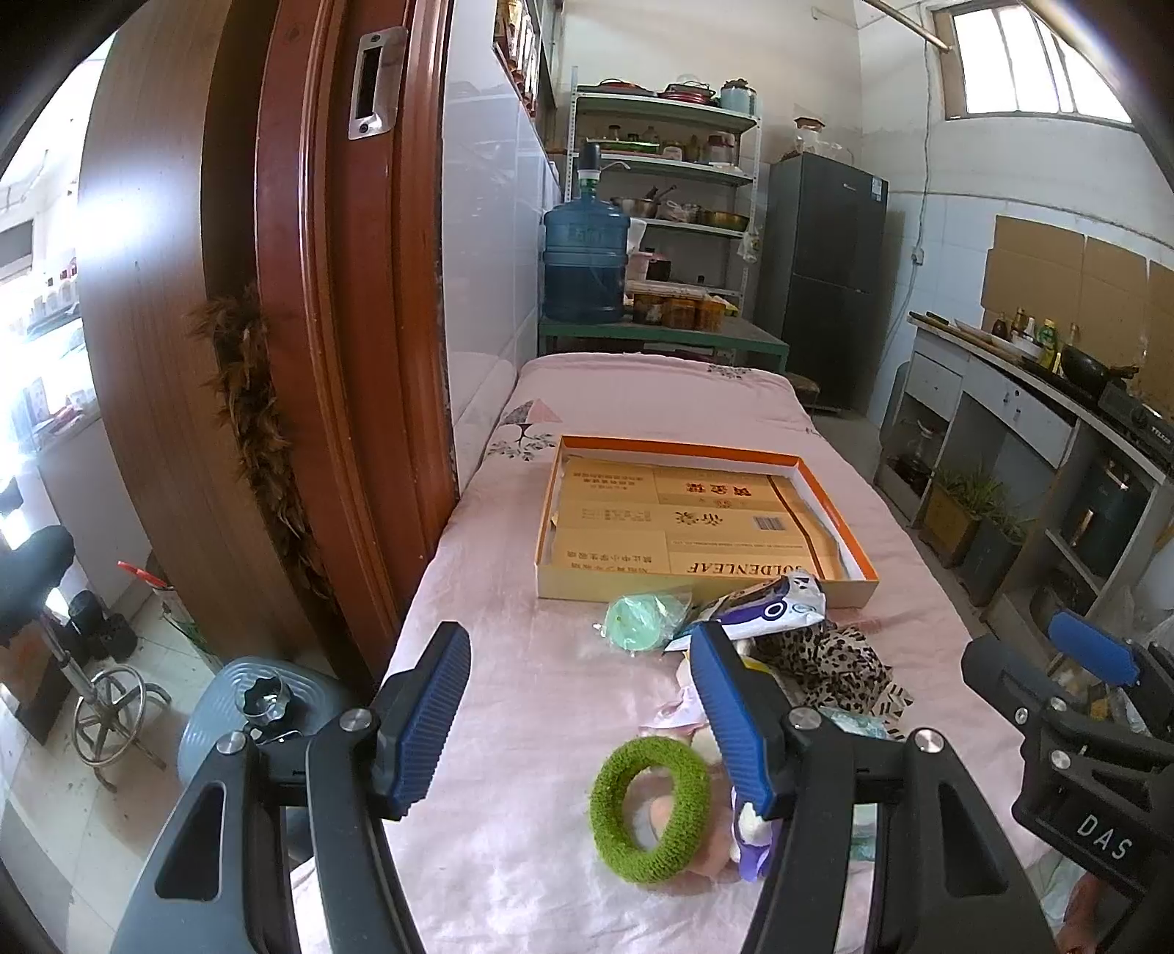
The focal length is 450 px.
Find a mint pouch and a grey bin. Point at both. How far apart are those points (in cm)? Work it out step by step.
Mint pouch: at (640, 622), depth ≈ 28.8 cm
Grey bin: at (243, 712), depth ≈ 38.5 cm
Gap across the image ≈ 47.3 cm
Depth gap = 38.5 - 28.8 = 9.7 cm
Distance = √(gap across the image² + depth gap²) = √(47.3² + 9.7²) = 48.3 cm
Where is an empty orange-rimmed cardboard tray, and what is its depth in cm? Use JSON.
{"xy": [705, 514], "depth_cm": 44.1}
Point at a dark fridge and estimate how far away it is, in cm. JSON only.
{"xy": [830, 279], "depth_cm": 189.9}
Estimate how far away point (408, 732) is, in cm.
7.3
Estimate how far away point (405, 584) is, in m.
0.45
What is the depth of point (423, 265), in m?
0.31
